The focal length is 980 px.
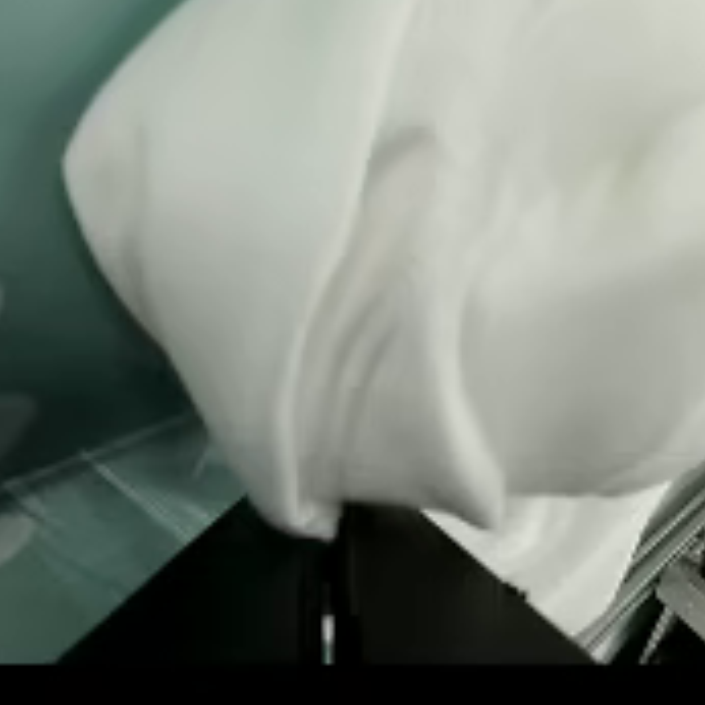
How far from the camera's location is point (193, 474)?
173mm

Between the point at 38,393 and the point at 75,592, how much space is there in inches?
1.73

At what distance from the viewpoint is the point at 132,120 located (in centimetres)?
12.0

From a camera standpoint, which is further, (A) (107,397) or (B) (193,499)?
(B) (193,499)

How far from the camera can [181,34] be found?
0.120m

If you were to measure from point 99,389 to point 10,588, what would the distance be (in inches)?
1.38

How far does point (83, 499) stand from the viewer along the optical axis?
0.505 ft

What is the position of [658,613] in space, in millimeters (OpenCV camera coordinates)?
(161, 138, 521)

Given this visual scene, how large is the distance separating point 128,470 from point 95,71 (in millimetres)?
67

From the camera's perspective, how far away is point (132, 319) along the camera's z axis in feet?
0.468

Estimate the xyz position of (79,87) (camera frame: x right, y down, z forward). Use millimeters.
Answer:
(-33, -32, 118)

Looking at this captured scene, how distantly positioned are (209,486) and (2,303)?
0.213 ft

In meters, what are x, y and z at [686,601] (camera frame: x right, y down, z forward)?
(0.162, 0.121, 0.478)

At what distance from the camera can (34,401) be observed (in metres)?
0.136

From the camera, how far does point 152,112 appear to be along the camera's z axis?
0.119 metres

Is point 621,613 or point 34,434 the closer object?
point 34,434

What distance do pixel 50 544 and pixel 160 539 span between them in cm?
2.6

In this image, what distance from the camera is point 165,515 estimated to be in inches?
6.78

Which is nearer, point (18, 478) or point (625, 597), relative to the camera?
point (18, 478)

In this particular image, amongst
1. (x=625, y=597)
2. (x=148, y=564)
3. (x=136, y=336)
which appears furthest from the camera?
(x=625, y=597)

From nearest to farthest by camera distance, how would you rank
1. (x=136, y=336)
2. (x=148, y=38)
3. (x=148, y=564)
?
(x=148, y=38), (x=136, y=336), (x=148, y=564)

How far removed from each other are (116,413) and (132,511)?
0.023 m

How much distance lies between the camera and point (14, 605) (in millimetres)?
153
